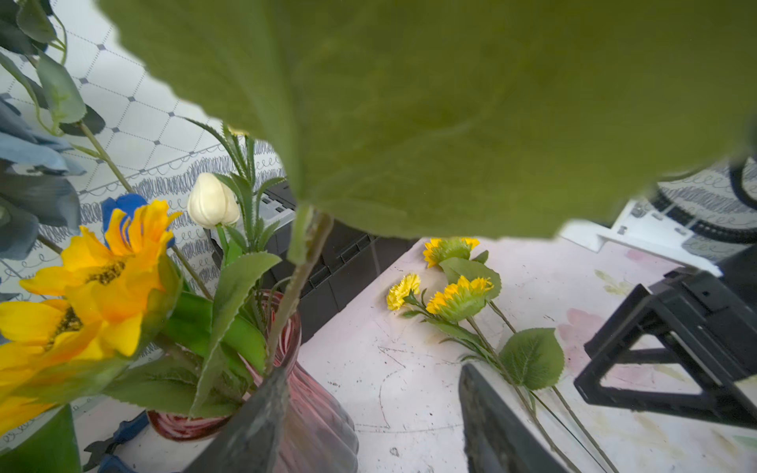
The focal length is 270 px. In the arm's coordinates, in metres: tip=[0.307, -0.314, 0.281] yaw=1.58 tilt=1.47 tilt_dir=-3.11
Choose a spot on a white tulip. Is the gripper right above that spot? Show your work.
White tulip: pixel (213, 200)
Going straight down, the gripper lands: below the picture
Offset right in the picture ≈ -0.124 m
Offset up in the picture ≈ 0.135 m
Picture right, in the arm's axes = (cos(yaw), sin(yaw)) = (cos(1.58), sin(1.58)) = (-0.009, 1.000)
Picture up, in the arm's axes = (-sin(yaw), cos(yaw)) = (-1.000, -0.009)
Move = offset right × picture right + offset up × picture up = -0.124 × (-0.009, 1.000) + 0.135 × (-1.000, -0.009) = (-0.134, -0.125) m
Goal = tip + move = (0.307, -0.314) + (-0.134, -0.125) = (0.173, -0.439) m
Distance to move = √((-0.134)² + (-0.125)²) = 0.183 m
Lined up (within 0.02 m)? 0.183 ≥ 0.02, so no
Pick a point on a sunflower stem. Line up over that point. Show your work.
Sunflower stem: pixel (295, 295)
Going straight down, the gripper lands: below the picture
Offset right in the picture ≈ -0.021 m
Offset up in the picture ≈ 0.011 m
Picture right, in the arm's axes = (cos(yaw), sin(yaw)) = (cos(1.58), sin(1.58)) = (-0.009, 1.000)
Picture up, in the arm's axes = (-sin(yaw), cos(yaw)) = (-1.000, -0.009)
Move = offset right × picture right + offset up × picture up = -0.021 × (-0.009, 1.000) + 0.011 × (-1.000, -0.009) = (-0.011, -0.021) m
Goal = tip + move = (0.307, -0.314) + (-0.011, -0.021) = (0.296, -0.335) m
Distance to move = √((-0.011)² + (-0.021)²) = 0.024 m
Lined up already (within 0.02 m)? 0.024 ≥ 0.02, so no
